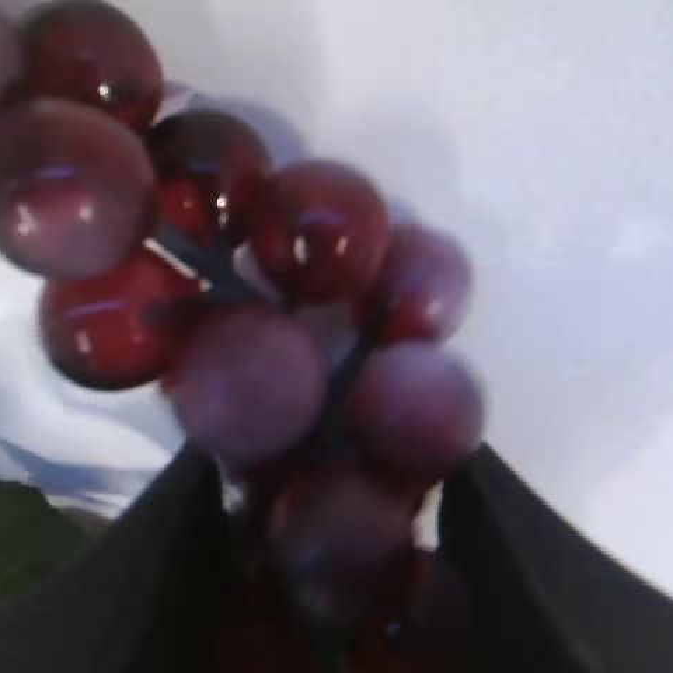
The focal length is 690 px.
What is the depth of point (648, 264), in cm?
10.6
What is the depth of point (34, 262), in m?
0.075
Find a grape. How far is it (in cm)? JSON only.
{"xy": [62, 178], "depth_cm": 7.1}
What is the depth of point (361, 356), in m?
0.093
